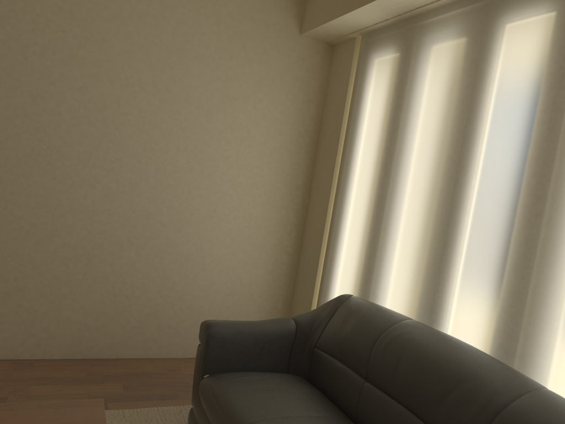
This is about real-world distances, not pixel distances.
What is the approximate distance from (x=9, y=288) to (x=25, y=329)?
0.99 feet

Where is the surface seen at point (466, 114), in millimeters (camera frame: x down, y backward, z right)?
(-496, -2491, 937)

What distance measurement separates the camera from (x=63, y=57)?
3.18 m

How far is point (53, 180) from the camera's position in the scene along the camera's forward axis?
325 cm

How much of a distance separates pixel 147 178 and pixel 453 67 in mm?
2138

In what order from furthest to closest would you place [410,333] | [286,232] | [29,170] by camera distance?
[286,232], [29,170], [410,333]

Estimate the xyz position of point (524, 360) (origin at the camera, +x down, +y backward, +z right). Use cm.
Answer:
(61, -203, 101)

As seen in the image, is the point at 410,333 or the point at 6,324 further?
the point at 6,324

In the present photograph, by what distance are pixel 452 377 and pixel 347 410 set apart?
2.18 feet

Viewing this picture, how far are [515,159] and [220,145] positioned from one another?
6.98 ft

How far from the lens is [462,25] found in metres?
2.59

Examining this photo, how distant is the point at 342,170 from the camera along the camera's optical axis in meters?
3.53

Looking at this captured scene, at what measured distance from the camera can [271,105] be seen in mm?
3785

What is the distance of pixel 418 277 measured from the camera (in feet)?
8.78

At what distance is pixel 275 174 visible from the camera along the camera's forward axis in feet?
12.7

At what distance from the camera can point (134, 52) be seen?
132 inches

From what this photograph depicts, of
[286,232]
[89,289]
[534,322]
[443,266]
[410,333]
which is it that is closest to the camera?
[534,322]

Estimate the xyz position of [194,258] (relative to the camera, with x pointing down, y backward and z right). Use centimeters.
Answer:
(35, -370, -67)

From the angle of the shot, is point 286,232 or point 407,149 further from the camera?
point 286,232

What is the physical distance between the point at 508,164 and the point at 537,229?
0.34 meters

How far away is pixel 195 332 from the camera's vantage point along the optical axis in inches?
149

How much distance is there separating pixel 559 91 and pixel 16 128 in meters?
3.05

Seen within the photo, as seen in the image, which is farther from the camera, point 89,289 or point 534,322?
point 89,289
